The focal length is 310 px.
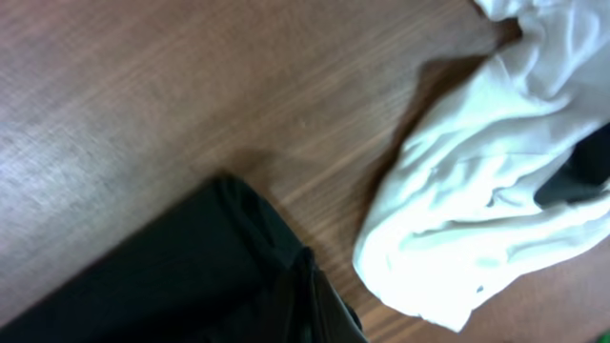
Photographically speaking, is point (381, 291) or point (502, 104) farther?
point (381, 291)

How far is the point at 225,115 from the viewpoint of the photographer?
0.470 feet

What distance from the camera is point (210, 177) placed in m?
0.15

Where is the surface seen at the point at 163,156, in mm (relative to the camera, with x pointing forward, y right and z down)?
(145, -65, -7)

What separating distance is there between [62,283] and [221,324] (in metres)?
0.09

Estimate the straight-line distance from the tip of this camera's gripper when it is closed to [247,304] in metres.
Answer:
0.09

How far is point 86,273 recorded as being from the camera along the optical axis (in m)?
0.16

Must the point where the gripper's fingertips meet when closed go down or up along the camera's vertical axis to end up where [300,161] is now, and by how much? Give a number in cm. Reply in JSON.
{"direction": "up", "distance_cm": 3.9}

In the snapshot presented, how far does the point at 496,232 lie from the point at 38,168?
233mm

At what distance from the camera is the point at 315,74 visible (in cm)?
14.3

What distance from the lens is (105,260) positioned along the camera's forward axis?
15.8 cm

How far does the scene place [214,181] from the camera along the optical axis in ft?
0.50

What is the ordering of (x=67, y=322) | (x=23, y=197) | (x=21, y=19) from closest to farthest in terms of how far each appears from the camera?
(x=21, y=19), (x=23, y=197), (x=67, y=322)

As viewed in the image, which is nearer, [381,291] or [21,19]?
[21,19]

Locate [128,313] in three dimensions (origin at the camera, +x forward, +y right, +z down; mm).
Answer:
(167, -95, 78)

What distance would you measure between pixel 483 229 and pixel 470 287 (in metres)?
0.04

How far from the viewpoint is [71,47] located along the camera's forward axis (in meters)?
0.12

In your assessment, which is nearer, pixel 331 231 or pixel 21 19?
pixel 21 19

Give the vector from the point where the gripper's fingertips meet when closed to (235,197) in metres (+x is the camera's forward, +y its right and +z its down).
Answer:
(0.061, -0.033, -0.021)

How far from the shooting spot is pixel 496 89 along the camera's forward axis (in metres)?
0.14

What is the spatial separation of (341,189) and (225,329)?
105 mm

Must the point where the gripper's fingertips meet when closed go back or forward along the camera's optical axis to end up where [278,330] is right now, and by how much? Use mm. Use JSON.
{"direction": "back", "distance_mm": 37}

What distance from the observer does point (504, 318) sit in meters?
0.23

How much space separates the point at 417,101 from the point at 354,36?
47 mm

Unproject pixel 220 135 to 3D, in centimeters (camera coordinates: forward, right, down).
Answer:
(14.6, -3.8, -1.6)

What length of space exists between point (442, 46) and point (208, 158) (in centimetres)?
12.6

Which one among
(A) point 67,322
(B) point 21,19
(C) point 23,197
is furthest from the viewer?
(A) point 67,322
